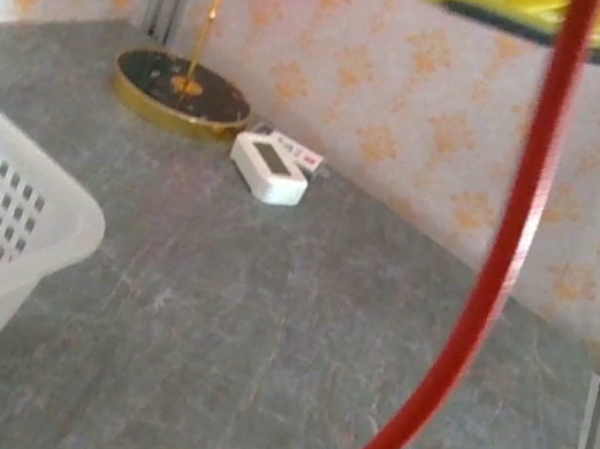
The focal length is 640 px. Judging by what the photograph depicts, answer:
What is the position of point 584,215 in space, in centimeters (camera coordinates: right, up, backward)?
(31.1, 0.9, -69.1)

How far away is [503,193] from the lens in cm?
72.9

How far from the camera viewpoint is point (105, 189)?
0.54 m

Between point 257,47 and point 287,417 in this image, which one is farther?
point 257,47

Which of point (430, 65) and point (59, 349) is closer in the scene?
point (59, 349)

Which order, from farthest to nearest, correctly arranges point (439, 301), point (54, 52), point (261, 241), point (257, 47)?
1. point (257, 47)
2. point (54, 52)
3. point (439, 301)
4. point (261, 241)

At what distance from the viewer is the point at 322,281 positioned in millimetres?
565

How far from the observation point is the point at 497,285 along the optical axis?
0.06 m

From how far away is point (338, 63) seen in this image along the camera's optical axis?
31.04 inches

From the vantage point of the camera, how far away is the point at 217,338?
0.45 metres

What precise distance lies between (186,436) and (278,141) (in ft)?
1.38

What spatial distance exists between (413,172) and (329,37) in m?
0.19

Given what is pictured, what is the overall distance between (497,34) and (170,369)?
19.80 inches

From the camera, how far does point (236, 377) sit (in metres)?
0.43

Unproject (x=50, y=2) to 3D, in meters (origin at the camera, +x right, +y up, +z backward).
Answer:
(-0.276, 0.245, -0.732)

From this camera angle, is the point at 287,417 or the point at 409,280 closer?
the point at 287,417

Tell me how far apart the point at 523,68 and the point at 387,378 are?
0.38 metres

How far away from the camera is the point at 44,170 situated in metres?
0.34

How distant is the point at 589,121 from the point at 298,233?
0.33 meters

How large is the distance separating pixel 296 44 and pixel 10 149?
514 mm

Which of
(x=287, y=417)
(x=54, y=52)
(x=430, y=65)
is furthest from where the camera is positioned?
(x=430, y=65)

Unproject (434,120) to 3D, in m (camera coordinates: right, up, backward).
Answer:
(0.156, 0.120, -0.748)

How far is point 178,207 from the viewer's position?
0.56 meters
